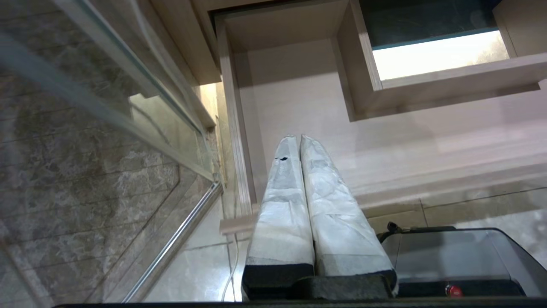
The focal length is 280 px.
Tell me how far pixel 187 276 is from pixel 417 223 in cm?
68.6

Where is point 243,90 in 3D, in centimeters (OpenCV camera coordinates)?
(-6.9, -14.7, 62.0)

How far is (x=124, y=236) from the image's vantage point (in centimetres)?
77.6

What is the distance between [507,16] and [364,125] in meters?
0.420

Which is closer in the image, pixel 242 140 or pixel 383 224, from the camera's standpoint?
pixel 242 140

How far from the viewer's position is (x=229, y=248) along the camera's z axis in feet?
2.575

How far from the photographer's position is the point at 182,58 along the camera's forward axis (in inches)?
22.18

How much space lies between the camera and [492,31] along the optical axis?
2.164ft

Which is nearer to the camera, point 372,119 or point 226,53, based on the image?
point 226,53

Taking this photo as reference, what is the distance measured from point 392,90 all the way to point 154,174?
2.215ft

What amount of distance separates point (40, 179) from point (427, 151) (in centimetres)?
105.7

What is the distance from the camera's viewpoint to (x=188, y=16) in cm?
46.4

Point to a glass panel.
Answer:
(106, 107)

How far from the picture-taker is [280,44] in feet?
2.078

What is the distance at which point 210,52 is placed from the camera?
56.8cm

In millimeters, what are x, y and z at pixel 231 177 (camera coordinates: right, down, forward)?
(-126, 62, 812)

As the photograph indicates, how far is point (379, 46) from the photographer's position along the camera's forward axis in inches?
26.03

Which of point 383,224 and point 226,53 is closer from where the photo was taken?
point 226,53
